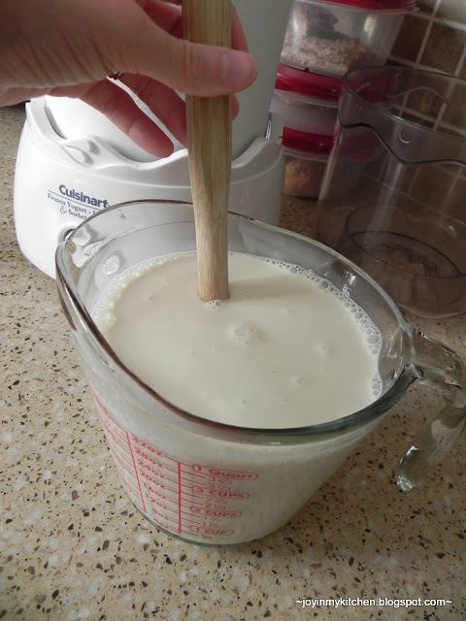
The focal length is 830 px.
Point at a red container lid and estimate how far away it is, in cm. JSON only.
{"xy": [308, 82], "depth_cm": 84.1}
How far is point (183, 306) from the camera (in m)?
0.599
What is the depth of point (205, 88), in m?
0.496
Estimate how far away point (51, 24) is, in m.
0.462
